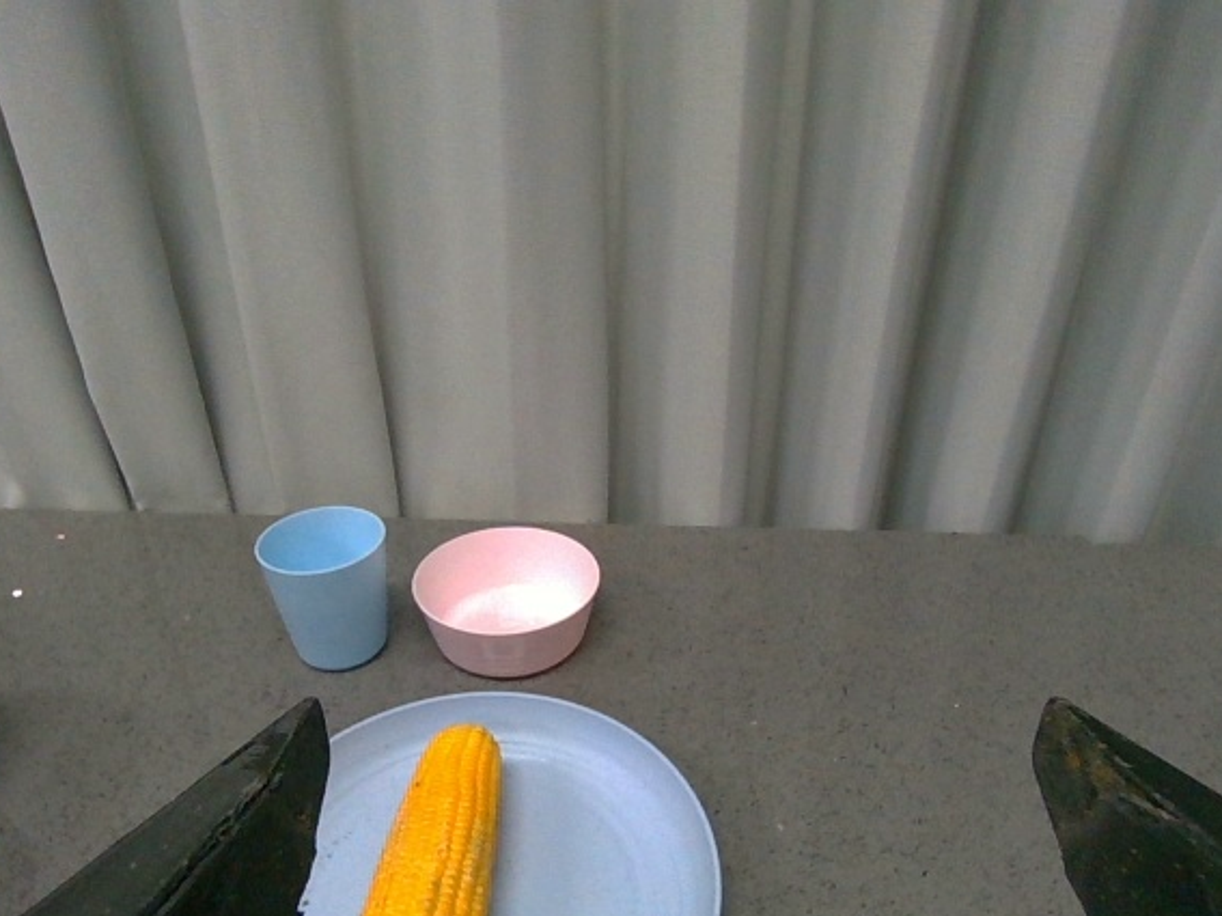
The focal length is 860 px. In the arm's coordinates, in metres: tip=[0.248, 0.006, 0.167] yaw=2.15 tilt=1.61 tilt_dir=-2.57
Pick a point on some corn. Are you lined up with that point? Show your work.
Corn: pixel (427, 884)
Where the gripper would land if lowered straight down: below the picture
Offset right in the picture ≈ -0.081 m
Offset up in the picture ≈ 0.161 m
Picture right, in the arm's axes = (cos(yaw), sin(yaw)) = (cos(2.15), sin(2.15)) = (-0.547, 0.837)
Picture up, in the arm's axes = (-sin(yaw), cos(yaw)) = (-0.837, -0.547)
Move = offset right · picture right + offset up · picture up = -0.081 · (-0.547, 0.837) + 0.161 · (-0.837, -0.547) = (-0.090, -0.156) m
New position = tip + move = (0.248, 0.006) + (-0.090, -0.156) = (0.158, -0.150) m
Length of the move = √((-0.090)² + (-0.156)²) = 0.180 m
Lined up (within 0.02 m)? 0.180 ≥ 0.02, so no
